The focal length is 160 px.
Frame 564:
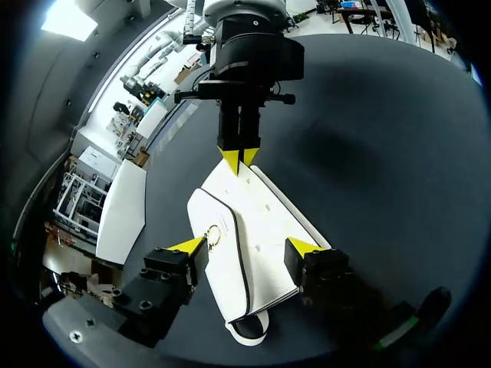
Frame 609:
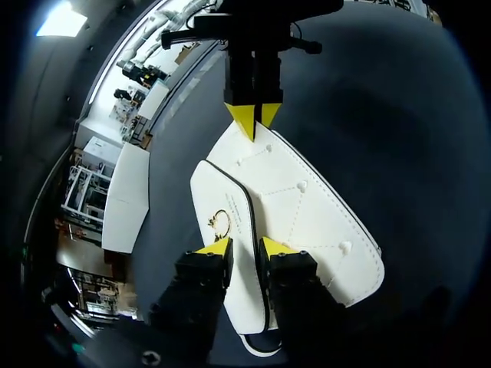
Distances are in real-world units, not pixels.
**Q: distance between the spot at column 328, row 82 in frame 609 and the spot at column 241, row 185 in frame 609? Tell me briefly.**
Roughly 7.7 inches.

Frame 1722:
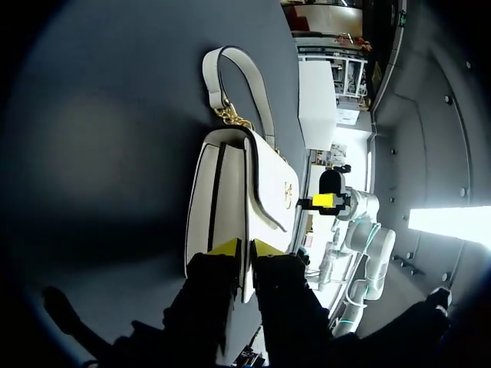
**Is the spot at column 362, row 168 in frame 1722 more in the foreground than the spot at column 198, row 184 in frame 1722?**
nope

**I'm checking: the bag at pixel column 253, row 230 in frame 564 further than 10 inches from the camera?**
nope

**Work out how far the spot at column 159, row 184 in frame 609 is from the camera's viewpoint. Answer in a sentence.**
The spot at column 159, row 184 in frame 609 sits about 18.0 inches away.

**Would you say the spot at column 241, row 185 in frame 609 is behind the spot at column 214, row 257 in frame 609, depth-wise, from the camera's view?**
yep

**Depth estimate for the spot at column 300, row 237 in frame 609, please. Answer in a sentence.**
The depth is 4.1 inches.

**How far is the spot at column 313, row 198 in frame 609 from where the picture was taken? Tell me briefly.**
Approximately 4.1 inches.

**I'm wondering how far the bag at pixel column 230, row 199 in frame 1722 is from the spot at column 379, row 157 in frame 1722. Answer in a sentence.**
The distance is about 227.3 inches.

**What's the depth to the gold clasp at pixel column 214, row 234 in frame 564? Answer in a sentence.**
The camera is 7.5 inches from the gold clasp at pixel column 214, row 234 in frame 564.

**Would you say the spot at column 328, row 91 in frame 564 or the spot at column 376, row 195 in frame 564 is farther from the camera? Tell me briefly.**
The spot at column 328, row 91 in frame 564, by depth.

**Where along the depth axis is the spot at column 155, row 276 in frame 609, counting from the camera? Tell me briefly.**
Roughly 12.8 inches from the viewpoint.

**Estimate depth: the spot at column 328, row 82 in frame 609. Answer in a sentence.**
The camera is 7.0 inches from the spot at column 328, row 82 in frame 609.

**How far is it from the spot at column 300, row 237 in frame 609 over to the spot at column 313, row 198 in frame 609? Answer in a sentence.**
My estimate is 1.1 inches.

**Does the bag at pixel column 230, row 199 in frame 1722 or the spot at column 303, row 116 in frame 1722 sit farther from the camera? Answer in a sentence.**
I think the spot at column 303, row 116 in frame 1722.

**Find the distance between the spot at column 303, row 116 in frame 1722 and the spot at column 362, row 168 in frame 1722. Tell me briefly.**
Looks like 216.6 inches.

